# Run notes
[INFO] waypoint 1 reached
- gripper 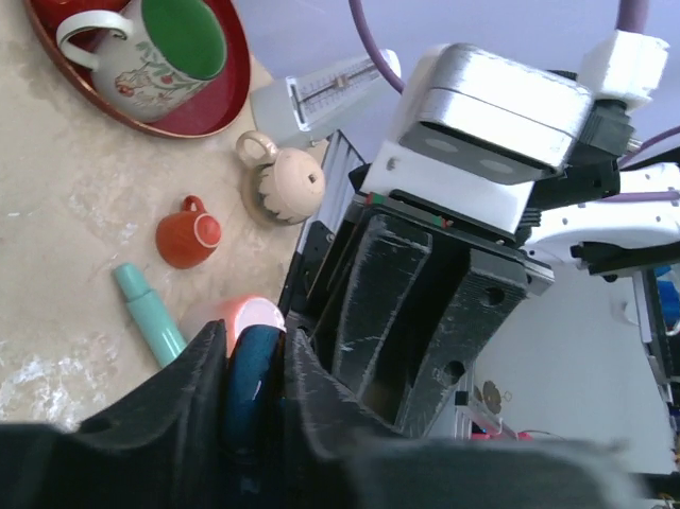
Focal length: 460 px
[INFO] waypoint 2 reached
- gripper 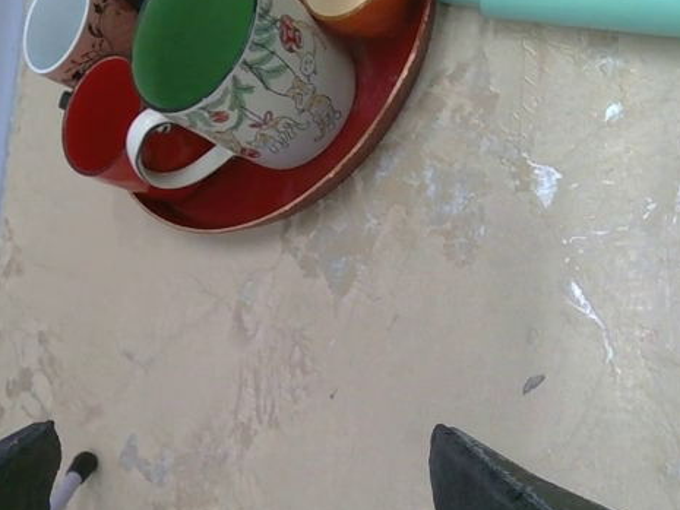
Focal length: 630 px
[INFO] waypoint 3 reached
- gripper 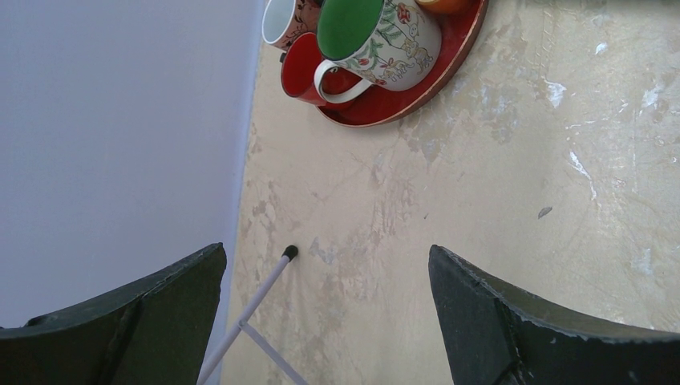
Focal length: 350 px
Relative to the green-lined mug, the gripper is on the left.
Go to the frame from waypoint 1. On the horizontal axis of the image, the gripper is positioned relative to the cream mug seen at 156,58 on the right.
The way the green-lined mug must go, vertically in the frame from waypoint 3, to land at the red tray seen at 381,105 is down.
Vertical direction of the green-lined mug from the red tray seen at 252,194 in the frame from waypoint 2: up
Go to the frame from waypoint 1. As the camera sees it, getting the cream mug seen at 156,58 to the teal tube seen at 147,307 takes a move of 1 inch to the left, 9 inches down and 1 inch forward.
